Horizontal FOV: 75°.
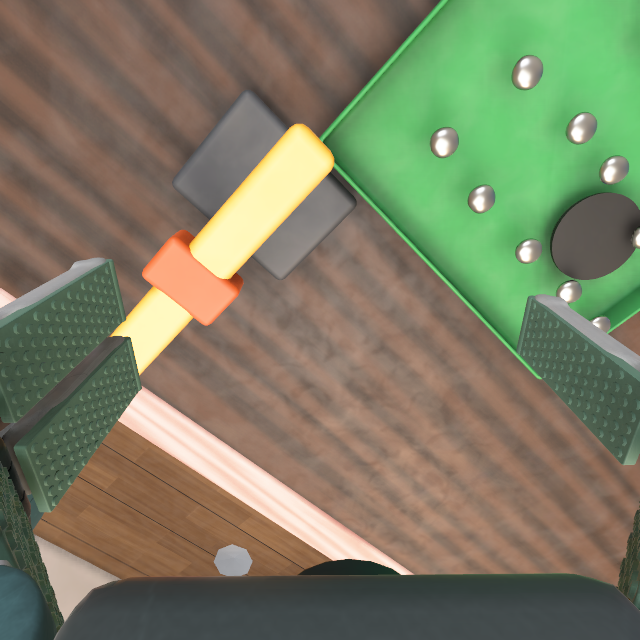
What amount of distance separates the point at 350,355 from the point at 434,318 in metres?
0.109

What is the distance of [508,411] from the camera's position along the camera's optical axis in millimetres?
551

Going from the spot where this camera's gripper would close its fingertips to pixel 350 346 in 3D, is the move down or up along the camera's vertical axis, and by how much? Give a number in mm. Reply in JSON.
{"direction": "down", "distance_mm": 30}

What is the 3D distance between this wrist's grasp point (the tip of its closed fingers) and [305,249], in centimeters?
27.3

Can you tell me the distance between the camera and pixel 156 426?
0.547m

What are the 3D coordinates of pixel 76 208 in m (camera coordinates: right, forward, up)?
(-0.253, 0.434, 0.116)

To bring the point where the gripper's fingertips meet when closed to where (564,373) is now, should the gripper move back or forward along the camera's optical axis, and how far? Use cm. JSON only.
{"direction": "back", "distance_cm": 2.9}

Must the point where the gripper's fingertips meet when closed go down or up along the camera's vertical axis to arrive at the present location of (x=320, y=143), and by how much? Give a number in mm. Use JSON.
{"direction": "up", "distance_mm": 112}

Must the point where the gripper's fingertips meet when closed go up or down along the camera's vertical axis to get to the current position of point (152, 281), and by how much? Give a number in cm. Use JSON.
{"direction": "up", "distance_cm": 2.9}

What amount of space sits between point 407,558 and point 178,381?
46.4cm

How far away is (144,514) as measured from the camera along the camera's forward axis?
1.672 meters

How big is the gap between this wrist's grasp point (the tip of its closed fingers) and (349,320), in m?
0.318

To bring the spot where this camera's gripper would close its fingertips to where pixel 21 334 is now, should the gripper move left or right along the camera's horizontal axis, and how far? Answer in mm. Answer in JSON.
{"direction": "left", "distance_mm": 84}

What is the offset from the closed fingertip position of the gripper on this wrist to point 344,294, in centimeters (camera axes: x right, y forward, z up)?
(2.6, 30.3, 3.2)

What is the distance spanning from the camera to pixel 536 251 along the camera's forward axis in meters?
0.409

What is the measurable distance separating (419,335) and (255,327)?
0.196 meters

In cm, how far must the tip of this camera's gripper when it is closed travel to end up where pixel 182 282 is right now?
15.4

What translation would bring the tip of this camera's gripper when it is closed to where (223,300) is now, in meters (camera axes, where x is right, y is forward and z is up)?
(-0.071, 0.121, 0.016)

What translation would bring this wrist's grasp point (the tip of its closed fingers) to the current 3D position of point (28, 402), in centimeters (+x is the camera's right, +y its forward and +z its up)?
(-8.4, -5.8, -2.1)

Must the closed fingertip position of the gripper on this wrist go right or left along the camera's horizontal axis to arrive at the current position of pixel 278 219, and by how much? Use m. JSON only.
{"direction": "left", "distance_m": 0.029}
